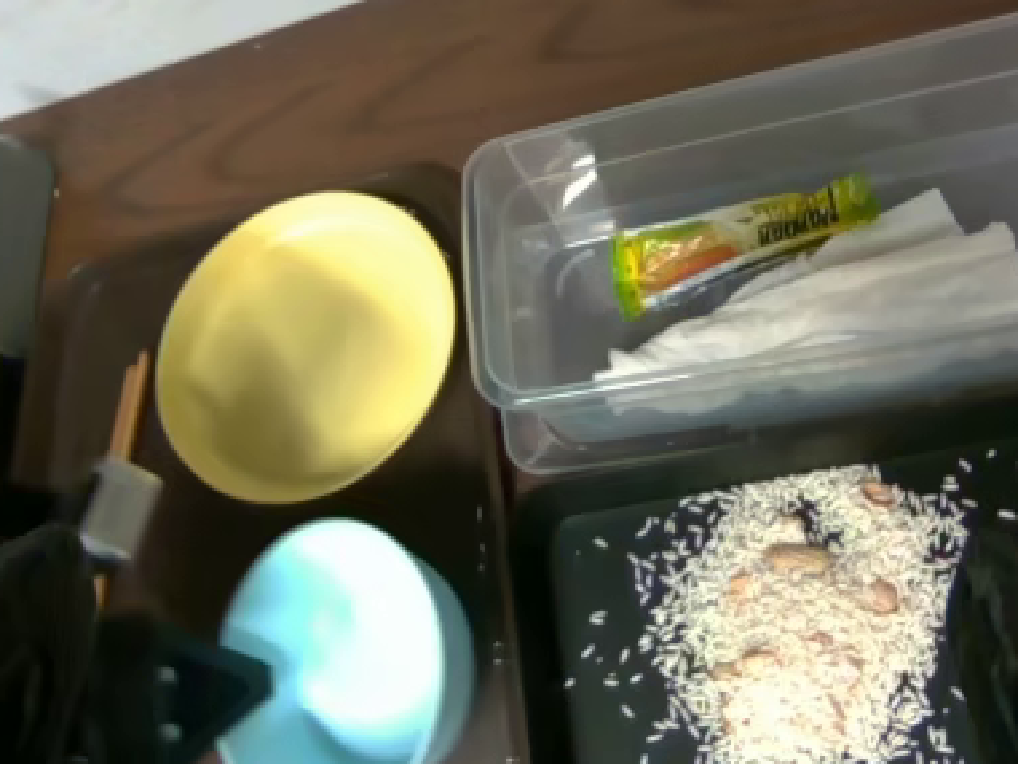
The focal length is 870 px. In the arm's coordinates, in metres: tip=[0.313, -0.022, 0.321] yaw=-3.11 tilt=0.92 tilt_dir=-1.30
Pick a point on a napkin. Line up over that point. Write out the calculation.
Napkin: pixel (837, 304)
Spot straight below the gripper: (740, 687)
Gap right in the picture ~ 0.063 m
Gap up in the picture ~ 0.163 m
Picture right, in the arm's axes = (cos(yaw), sin(yaw)) = (cos(-3.11), sin(-3.11)) = (-1.000, -0.032)
Picture up, in the arm's axes = (-sin(yaw), cos(yaw)) = (0.032, -1.000)
Move = gap right * picture right + gap up * picture up = 0.063 * (-1.000, -0.032) + 0.163 * (0.032, -1.000) = (-0.058, -0.165) m
Goal = tip + move = (0.313, -0.022) + (-0.058, -0.165) = (0.255, -0.187) m
Distance to move = sqrt((-0.058)**2 + (-0.165)**2) = 0.175 m
Lined up to begin with (within 0.02 m)? 0.175 >= 0.02, so no
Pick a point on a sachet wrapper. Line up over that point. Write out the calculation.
Sachet wrapper: pixel (748, 234)
Spot straight below the gripper: (740, 687)
Gap right in the picture ~ 0.027 m
Gap up in the picture ~ 0.202 m
Picture right, in the arm's axes = (cos(yaw), sin(yaw)) = (cos(-3.11), sin(-3.11)) = (-1.000, -0.032)
Picture up, in the arm's axes = (-sin(yaw), cos(yaw)) = (0.032, -1.000)
Move = gap right * picture right + gap up * picture up = 0.027 * (-1.000, -0.032) + 0.202 * (0.032, -1.000) = (-0.021, -0.203) m
Goal = tip + move = (0.313, -0.022) + (-0.021, -0.203) = (0.292, -0.225) m
Distance to move = sqrt((-0.021)**2 + (-0.203)**2) = 0.204 m
Lined up to begin with (within 0.02 m)? 0.204 >= 0.02, so no
